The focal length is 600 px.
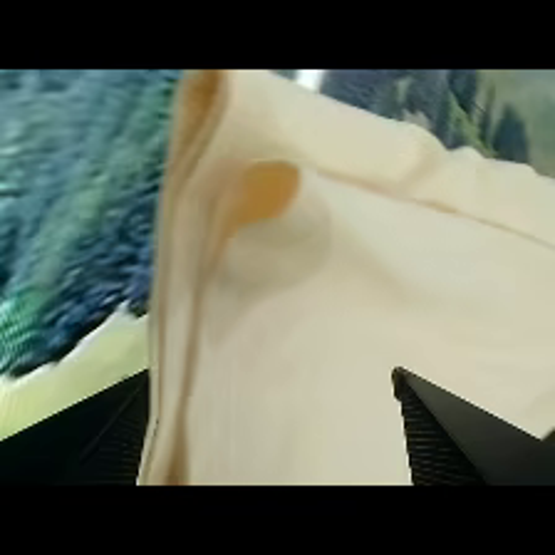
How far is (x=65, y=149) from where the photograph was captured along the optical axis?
165 mm
